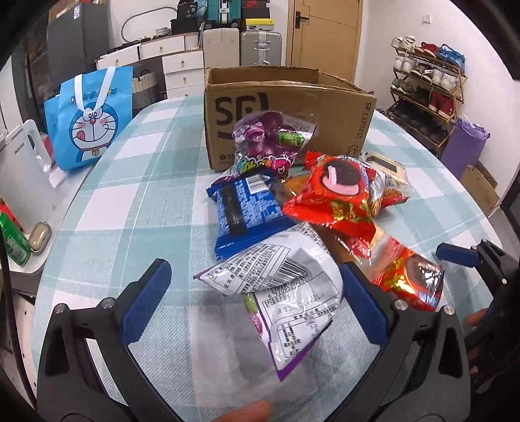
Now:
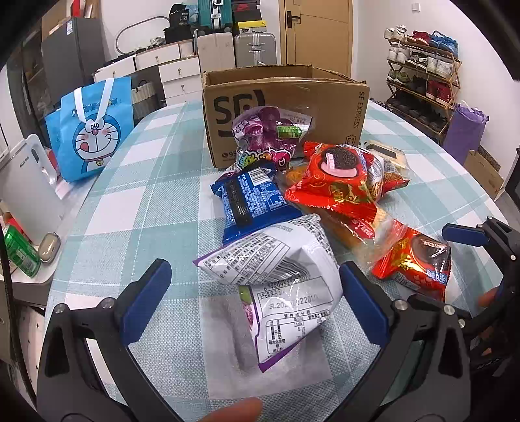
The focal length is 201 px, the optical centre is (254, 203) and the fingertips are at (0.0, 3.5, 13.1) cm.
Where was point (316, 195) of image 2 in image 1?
[315, 211]
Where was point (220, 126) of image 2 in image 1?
[220, 128]
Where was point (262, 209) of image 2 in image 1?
[257, 220]
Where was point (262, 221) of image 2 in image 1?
[257, 232]
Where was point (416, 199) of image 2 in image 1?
[413, 215]
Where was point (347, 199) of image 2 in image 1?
[346, 216]
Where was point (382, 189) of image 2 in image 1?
[380, 205]
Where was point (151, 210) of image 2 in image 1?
[143, 209]
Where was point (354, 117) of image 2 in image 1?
[358, 128]
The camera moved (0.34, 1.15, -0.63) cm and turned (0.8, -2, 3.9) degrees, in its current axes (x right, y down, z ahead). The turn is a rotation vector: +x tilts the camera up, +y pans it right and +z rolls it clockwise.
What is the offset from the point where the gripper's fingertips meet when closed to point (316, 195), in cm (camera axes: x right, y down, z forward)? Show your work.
Match in image 1: (315, 211)
Lens distortion: small
With the camera's turn undone = (315, 211) rotated by (-0.8, 2, -3.9) degrees = (323, 209)
Parallax in y = 209 - 195 = 14 px
Pixels from centre = 209 - 203 = 6 px
Depth = (focal length * move down - pixels from centre * move ahead) / parallax = (201 * 1.15 - 6 * (-0.63)) / 14 = (231.15 - (-3.78)) / 14 = 234.93 / 14 = 16.8 cm
Right of the camera ≈ 5.4 cm
Down from the camera ≈ -0.7 cm
Offset = (right, down, depth) - fingertips = (5.4, -0.7, 16.8) - (0.0, 3.5, 13.1) = (5.4, -4.2, 3.7) cm
Would the fingertips close on that exact spot? no
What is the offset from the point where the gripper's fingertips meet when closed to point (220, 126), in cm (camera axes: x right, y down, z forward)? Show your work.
Match in image 1: (220, 128)
Lens distortion: small
With the camera's turn undone = (220, 128) rotated by (-0.8, 2, -3.9) degrees = (222, 134)
Parallax in y = 134 - 126 = 8 px, too small to triangulate
Estimated depth ≈ 24.2 cm
Right of the camera ≈ -4.3 cm
Down from the camera ≈ -9.9 cm
Offset = (right, down, depth) - fingertips = (-4.3, -9.9, 24.2) - (0.0, 3.5, 13.1) = (-4.3, -13.4, 11.1) cm
Would the fingertips close on that exact spot? no
